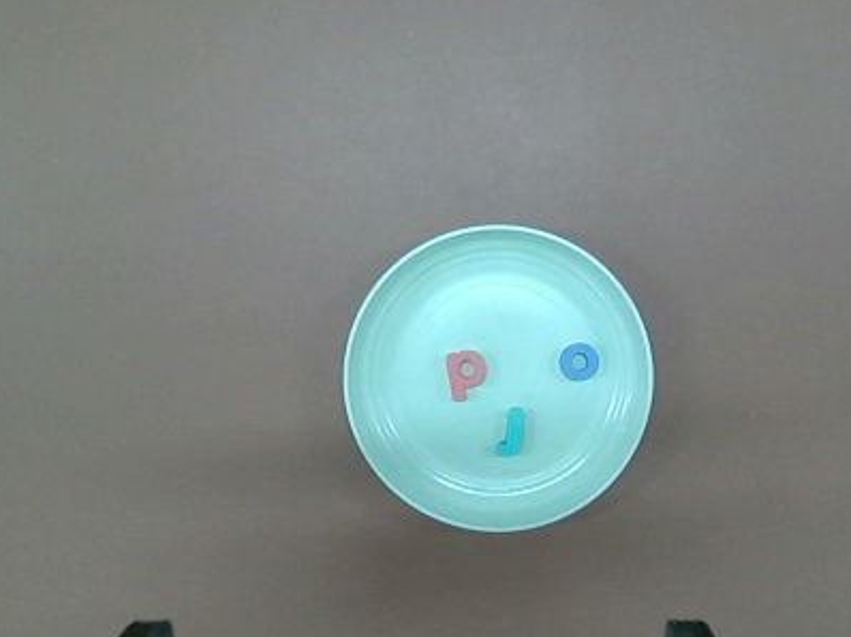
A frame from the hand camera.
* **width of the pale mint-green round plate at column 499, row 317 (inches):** 7.7
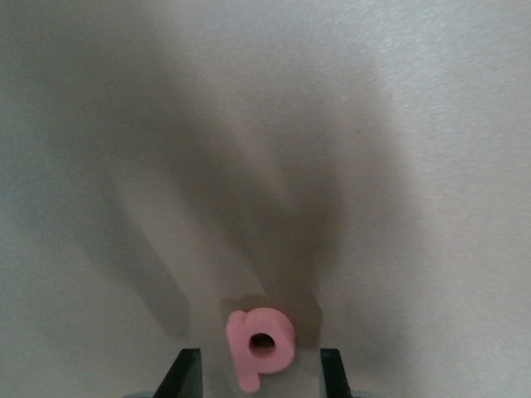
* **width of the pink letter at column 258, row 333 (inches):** 1.0
